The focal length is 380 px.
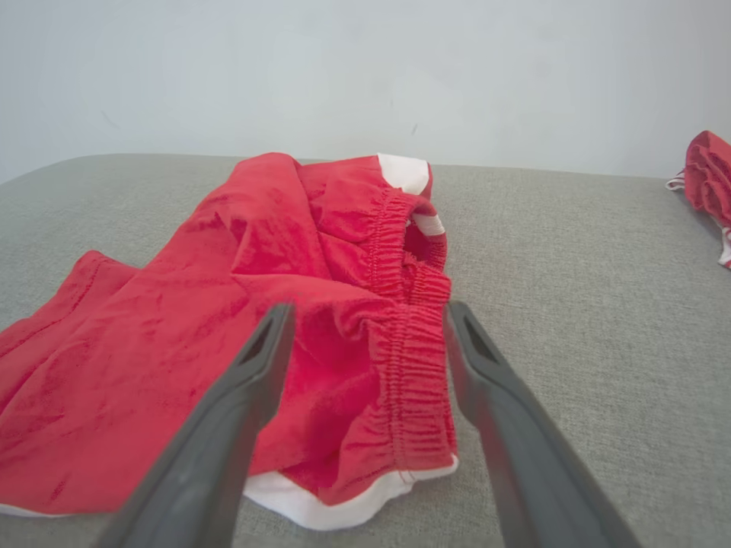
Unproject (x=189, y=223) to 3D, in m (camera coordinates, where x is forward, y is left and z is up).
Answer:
(0.236, 0.108, 0.031)

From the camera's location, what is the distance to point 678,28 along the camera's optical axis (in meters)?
0.40

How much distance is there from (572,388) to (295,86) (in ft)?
1.87

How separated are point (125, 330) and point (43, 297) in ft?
0.39

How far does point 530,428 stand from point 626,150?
0.56 metres

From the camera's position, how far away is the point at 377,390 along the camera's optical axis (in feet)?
0.41

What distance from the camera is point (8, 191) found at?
0.47 m

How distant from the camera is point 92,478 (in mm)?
152

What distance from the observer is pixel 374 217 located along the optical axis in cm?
18.3

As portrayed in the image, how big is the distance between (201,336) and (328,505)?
0.354 ft

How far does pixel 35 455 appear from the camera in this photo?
0.16 m

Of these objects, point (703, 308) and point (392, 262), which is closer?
point (392, 262)

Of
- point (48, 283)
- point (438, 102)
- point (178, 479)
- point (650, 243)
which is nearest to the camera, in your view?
point (178, 479)

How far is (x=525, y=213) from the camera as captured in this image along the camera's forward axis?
0.969 feet

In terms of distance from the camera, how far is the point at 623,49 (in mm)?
430

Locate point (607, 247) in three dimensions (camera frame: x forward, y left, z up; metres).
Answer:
(0.247, -0.168, 0.019)

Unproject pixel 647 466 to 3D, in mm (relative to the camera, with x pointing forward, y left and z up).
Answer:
(134, -114, -77)

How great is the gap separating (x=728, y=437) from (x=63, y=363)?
0.31 m

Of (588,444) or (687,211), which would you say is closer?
(588,444)

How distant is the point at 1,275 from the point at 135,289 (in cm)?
17.5

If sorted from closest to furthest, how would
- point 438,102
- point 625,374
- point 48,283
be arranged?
point 625,374
point 48,283
point 438,102

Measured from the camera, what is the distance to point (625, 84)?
44.6 cm

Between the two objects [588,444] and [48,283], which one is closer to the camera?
[588,444]
